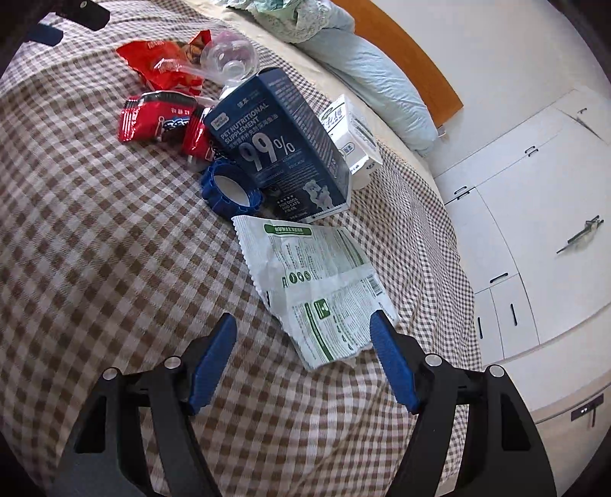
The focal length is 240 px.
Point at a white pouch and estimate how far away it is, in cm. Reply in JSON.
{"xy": [321, 291], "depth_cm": 18.3}
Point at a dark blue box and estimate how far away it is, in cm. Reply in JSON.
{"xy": [283, 145], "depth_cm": 15.6}
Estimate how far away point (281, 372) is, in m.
0.139
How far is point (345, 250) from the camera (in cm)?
24.4
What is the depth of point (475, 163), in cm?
151.3
